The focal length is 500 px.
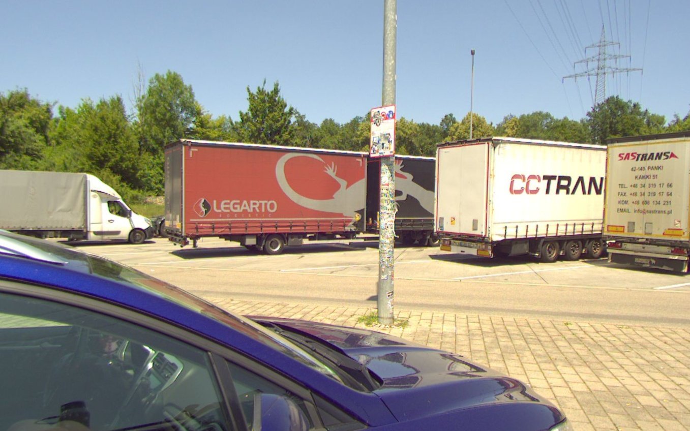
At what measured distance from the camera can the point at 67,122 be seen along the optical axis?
4122 centimetres

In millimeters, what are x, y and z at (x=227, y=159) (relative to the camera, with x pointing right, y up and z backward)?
(-4275, 1928, -17928)

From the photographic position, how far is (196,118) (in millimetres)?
41430

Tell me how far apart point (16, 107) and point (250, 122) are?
20809 mm

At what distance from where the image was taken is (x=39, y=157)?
36.6m

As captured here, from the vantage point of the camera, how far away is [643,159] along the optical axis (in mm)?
15778

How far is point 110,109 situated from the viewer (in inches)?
1659

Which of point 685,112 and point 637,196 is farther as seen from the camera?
point 685,112

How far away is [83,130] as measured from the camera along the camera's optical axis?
1440 inches

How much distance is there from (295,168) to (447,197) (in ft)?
19.5

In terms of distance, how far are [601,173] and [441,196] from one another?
16.4 feet

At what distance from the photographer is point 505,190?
1653cm

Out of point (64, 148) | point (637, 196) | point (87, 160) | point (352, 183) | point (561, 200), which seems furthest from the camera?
point (64, 148)

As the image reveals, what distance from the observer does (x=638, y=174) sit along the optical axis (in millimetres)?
15844

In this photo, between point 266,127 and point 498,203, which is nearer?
point 498,203

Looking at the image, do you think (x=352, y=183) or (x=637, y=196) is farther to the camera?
(x=352, y=183)

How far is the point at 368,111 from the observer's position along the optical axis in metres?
6.67

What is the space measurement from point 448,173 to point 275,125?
28.6m

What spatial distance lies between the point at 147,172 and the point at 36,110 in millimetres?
12137

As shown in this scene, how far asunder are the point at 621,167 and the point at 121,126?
3563cm

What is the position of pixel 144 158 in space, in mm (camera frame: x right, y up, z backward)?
(-16318, 4434, -40001)

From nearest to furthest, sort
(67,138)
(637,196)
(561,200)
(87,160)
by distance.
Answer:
(637,196), (561,200), (87,160), (67,138)

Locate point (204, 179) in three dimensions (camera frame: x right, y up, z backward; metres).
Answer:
(-4.98, 1.22, -17.49)
